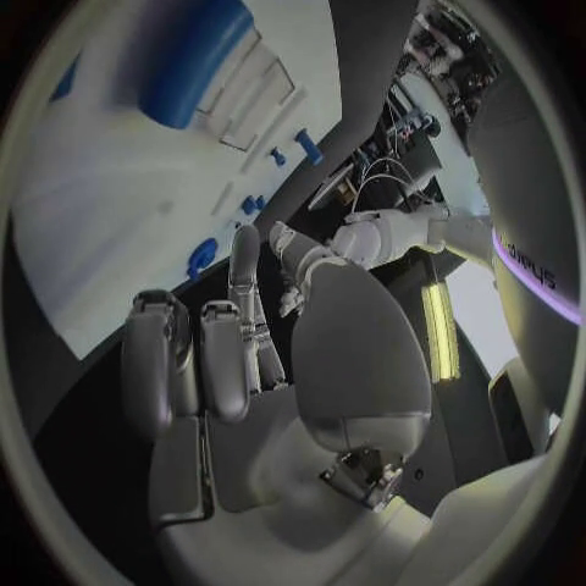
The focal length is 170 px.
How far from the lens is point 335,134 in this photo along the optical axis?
281 mm

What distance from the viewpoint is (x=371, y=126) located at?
38.5cm

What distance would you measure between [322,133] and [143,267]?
321 mm

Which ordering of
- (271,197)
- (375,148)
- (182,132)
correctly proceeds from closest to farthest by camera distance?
(182,132) → (271,197) → (375,148)

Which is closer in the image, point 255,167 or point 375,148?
point 255,167

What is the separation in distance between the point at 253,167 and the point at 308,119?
0.093 m

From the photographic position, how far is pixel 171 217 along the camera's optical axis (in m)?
0.137

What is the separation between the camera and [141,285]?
0.534 feet

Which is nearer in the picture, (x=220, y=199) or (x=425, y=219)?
(x=220, y=199)

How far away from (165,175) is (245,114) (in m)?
0.073

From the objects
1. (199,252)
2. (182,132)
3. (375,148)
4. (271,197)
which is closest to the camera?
(182,132)

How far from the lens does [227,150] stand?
5.18 inches

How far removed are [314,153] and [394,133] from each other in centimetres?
141.9

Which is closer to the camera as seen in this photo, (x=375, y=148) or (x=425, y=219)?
(x=425, y=219)

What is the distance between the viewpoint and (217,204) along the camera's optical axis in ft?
0.639

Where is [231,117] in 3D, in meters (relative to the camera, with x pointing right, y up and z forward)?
(-0.042, 0.103, 0.090)

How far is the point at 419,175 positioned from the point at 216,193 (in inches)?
63.22

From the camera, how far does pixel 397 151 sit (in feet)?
3.448

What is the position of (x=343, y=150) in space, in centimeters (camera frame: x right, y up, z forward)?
(17.0, 35.2, 42.1)

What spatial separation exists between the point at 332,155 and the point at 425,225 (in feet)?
1.035

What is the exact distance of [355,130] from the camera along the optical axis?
334mm

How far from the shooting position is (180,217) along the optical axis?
0.493 ft

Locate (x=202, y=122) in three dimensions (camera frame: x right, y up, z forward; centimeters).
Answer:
(-6.4, 10.1, 8.7)
